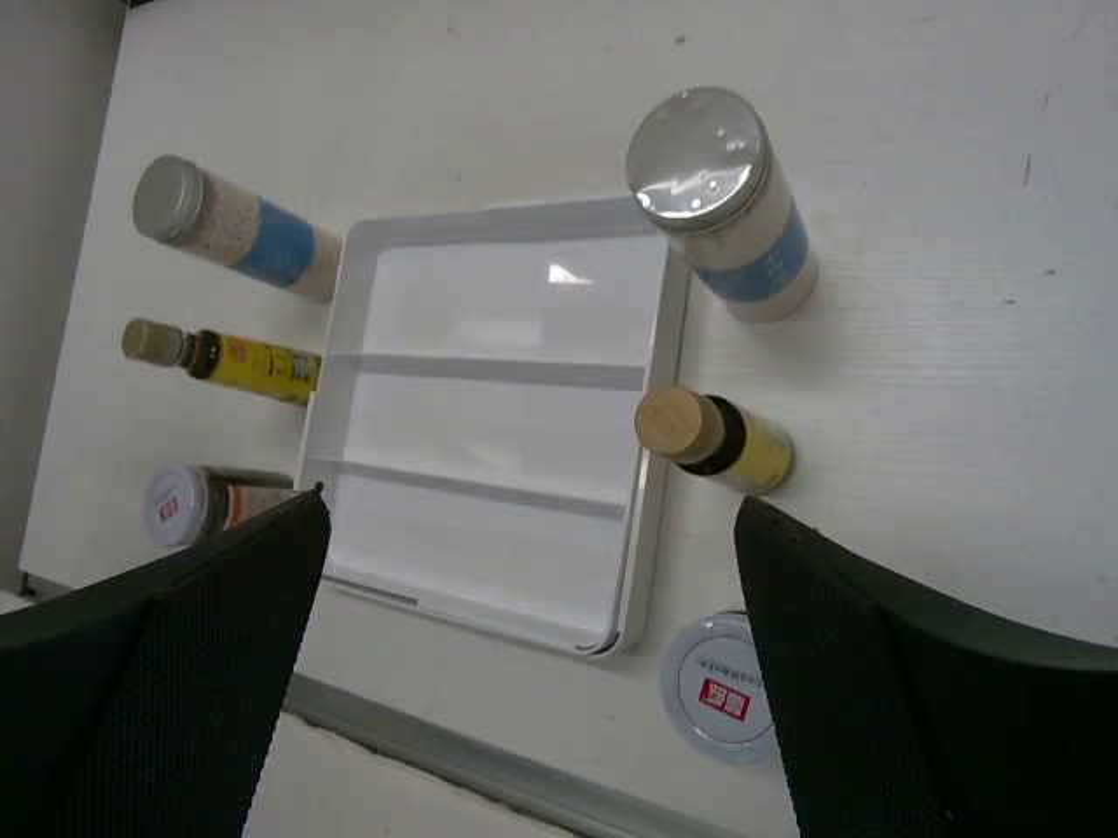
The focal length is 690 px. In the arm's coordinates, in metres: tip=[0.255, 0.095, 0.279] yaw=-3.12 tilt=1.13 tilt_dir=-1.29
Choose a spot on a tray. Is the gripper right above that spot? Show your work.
Tray: at (566, 426)
Going straight down, the gripper lands at: (775, 533)
Error right in the image ≈ -0.129 m
Error up in the image ≈ 0.069 m
Image right, in the arm's axes = (cos(yaw), sin(yaw)) = (cos(-3.12), sin(-3.12)) = (-1.000, -0.022)
Image up, in the arm's axes = (-sin(yaw), cos(yaw)) = (0.022, -1.000)
Move = error right × image right + error up × image up = -0.129 × (-1.000, -0.022) + 0.069 × (0.022, -1.000) = (0.131, -0.066) m
New position = tip + move = (0.255, 0.095) + (0.131, -0.066) = (0.386, 0.029) m
Distance to move = √(0.131² + (-0.066)²) = 0.147 m
Lined up (within 0.02 m)? 0.147 ≥ 0.02, so no
